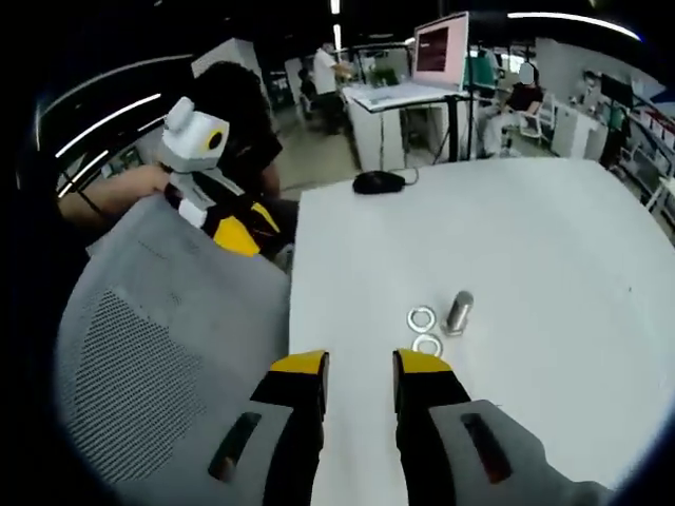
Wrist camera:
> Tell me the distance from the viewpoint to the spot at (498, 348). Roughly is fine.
The spot at (498, 348) sits about 0.20 metres away.
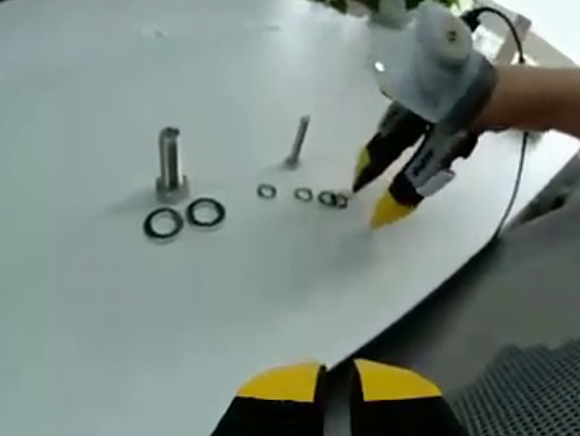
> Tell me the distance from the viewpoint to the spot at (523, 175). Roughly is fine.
The spot at (523, 175) sits about 0.49 metres away.
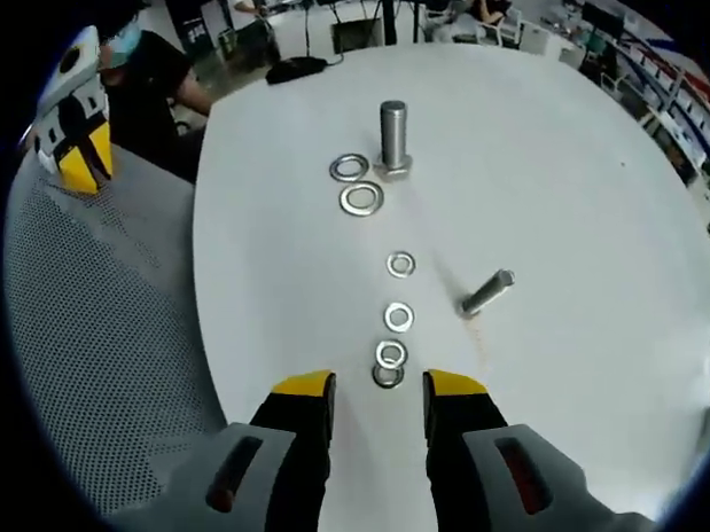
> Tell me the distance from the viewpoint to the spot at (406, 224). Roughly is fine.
The spot at (406, 224) sits about 0.18 metres away.
